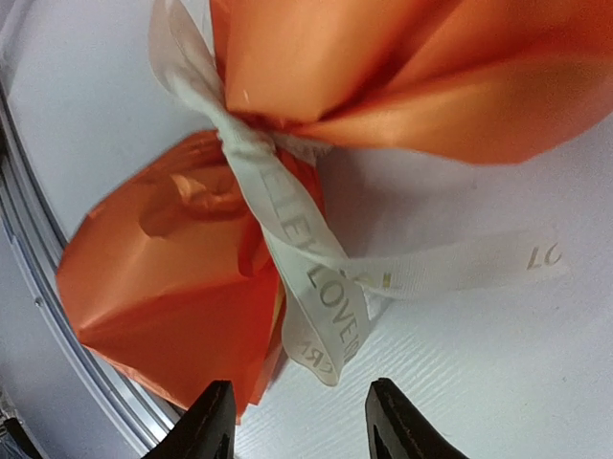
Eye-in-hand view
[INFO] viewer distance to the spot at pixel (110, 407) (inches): 9.6
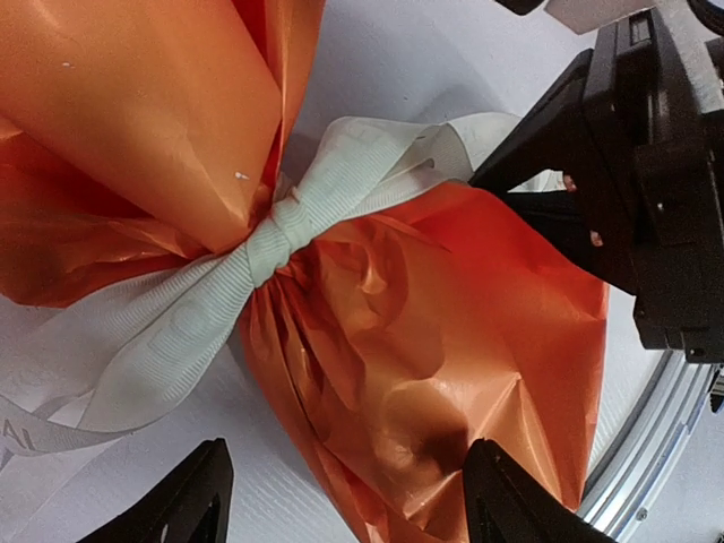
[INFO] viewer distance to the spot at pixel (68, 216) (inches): 4.4
